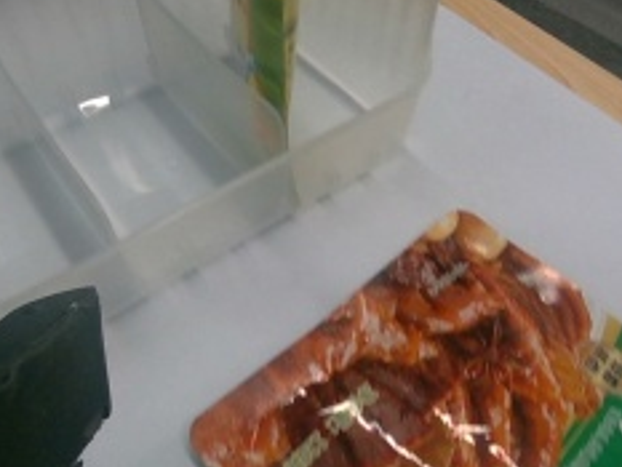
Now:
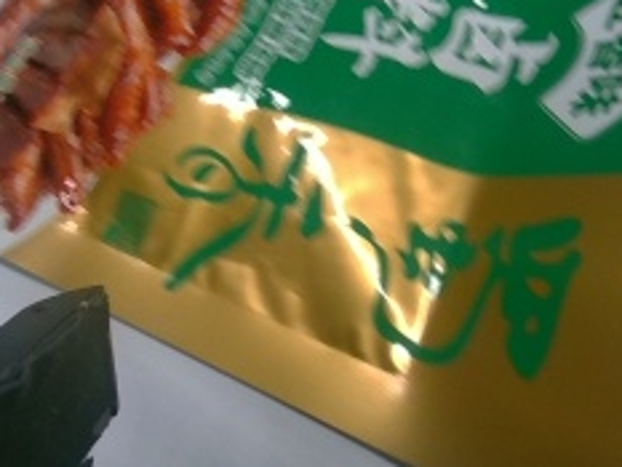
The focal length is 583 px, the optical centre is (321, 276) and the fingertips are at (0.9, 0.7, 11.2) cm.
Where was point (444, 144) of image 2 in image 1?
out of view
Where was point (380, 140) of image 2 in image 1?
out of view
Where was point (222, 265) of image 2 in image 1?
out of view
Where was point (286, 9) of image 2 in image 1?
out of view
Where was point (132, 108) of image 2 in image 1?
out of view
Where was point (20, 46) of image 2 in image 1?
[358, 387]
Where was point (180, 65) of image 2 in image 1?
out of view
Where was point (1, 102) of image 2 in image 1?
[334, 435]
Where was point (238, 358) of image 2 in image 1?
out of view
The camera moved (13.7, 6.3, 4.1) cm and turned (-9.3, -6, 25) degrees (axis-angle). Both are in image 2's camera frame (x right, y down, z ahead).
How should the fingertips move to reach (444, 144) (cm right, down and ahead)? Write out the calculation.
In image 1: out of view, so can't triangulate
Depth ≈ 12.4 cm
Right of the camera = (x − centre x) × depth ÷ focal length = (444 − 321) × 12.4 ÷ 583 = 2.6 cm
Down from the camera = (y − centre y) × depth ÷ focal length = (144 − 276) × 12.4 ÷ 583 = -2.8 cm
From the fingertips = (right, down, depth) − fingertips = (2.6, -2.8, 12.4) − (0.9, 0.7, 11.2) = (1.7, -3.5, 1.2) cm
Between the fingers? no
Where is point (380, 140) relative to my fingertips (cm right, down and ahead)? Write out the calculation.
In image 1: out of view, so can't triangulate
Depth ≈ 12.8 cm
Right of the camera = (x − centre x) × depth ÷ focal length = (380 − 321) × 12.8 ÷ 583 = 1.3 cm
Down from the camera = (y − centre y) × depth ÷ focal length = (140 − 276) × 12.8 ÷ 583 = -3.0 cm
From the fingertips = (right, down, depth) − fingertips = (1.3, -3.0, 12.8) − (0.9, 0.7, 11.2) = (0.4, -3.7, 1.6) cm
Between the fingers? no
